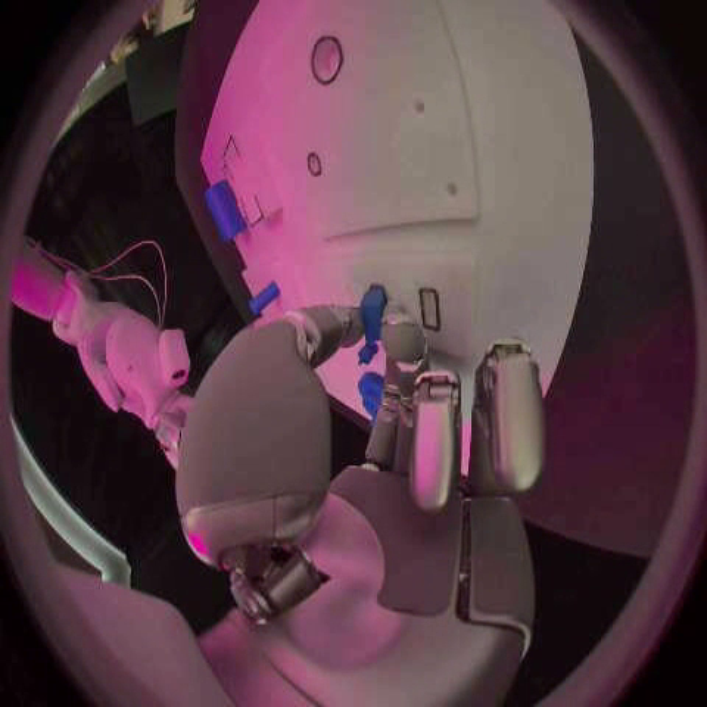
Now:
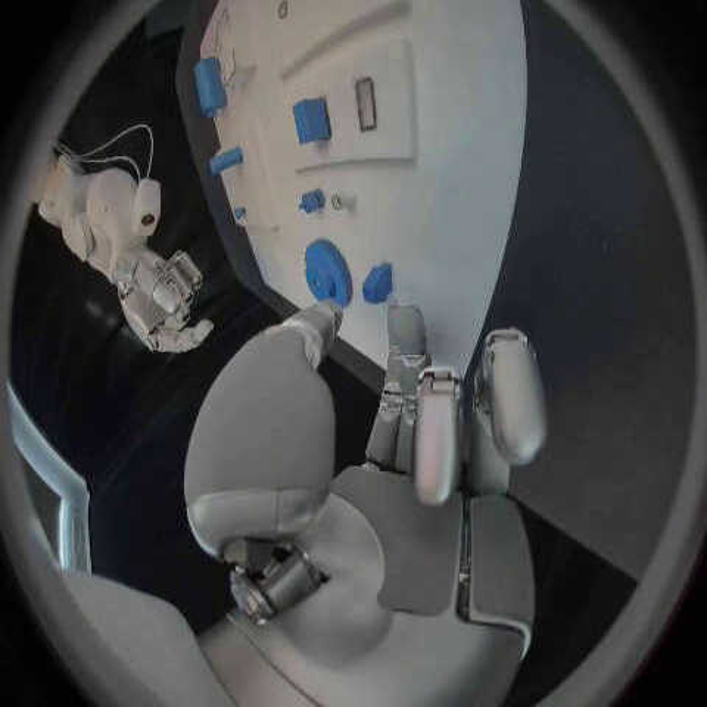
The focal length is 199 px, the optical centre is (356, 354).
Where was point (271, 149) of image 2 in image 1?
[312, 293]
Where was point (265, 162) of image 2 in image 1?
[305, 302]
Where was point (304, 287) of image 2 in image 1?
[351, 398]
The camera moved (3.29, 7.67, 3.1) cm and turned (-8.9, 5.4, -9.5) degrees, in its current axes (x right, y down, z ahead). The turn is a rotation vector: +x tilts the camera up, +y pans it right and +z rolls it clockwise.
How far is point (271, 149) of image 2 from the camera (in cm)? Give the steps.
Match in image 1: (312, 293)
Lens distortion: too large to triangulate
Depth: about 14.6 cm
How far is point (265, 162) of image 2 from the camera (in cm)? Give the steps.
Match in image 1: (305, 302)
Lens distortion: too large to triangulate
Depth: about 16.1 cm
